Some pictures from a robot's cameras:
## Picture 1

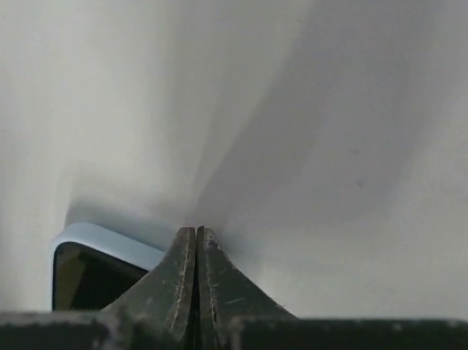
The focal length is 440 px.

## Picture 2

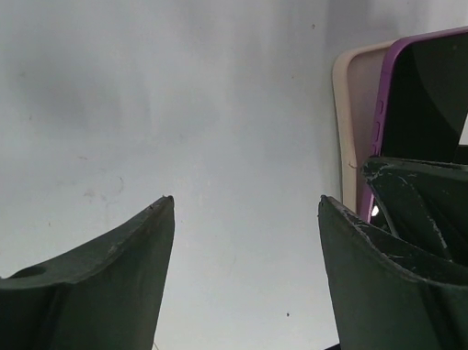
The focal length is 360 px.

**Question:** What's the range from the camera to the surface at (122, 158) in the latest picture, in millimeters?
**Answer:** 172 mm

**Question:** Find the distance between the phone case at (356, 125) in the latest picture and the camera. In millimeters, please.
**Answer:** 224 mm

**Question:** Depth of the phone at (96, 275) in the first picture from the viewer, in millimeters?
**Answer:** 169 mm

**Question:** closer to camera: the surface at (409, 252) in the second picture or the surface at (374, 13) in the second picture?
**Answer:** the surface at (409, 252) in the second picture

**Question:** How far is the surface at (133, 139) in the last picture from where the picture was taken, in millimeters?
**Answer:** 172 mm

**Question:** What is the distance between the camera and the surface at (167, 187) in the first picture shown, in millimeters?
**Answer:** 154 mm

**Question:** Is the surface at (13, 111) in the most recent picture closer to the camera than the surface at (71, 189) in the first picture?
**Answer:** yes

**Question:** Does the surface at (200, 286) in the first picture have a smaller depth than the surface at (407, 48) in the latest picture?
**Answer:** yes

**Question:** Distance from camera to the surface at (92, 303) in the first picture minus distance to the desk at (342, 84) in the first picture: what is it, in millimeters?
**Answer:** 53 mm

